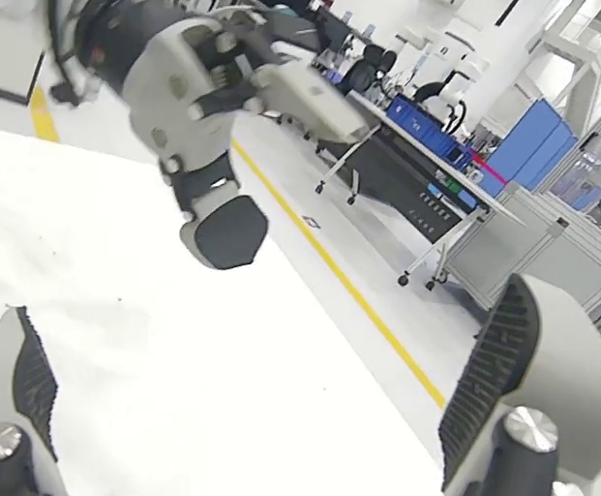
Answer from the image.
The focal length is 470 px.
How far off is the point at (x=187, y=167) from the point at (x=76, y=325) in centimeters? No need to be exact. Digits only.

20

What's the distance to the point at (x=208, y=71) from the camera position in centimeters? No need to be exact. Digits only.

24

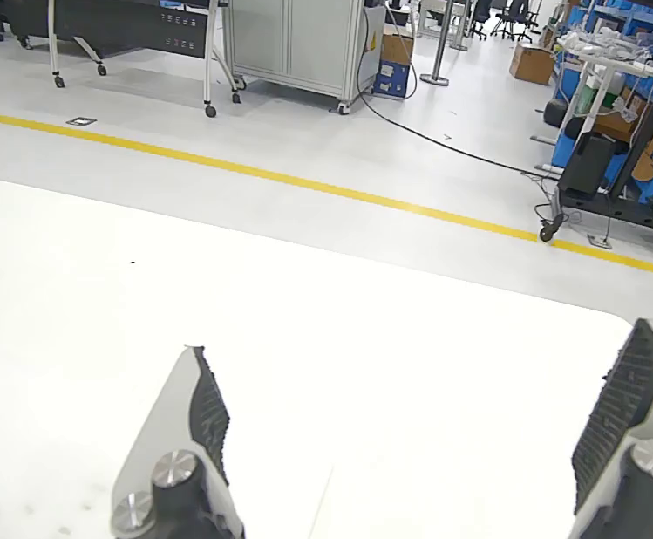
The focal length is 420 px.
How far off is the point at (x=51, y=15) from the point at (x=369, y=401) in centimeters? No need to be exact. Digits only.

356

What's the distance to the point at (x=560, y=427) from the camera position in centimeters? No need to be exact. Digits only.

33

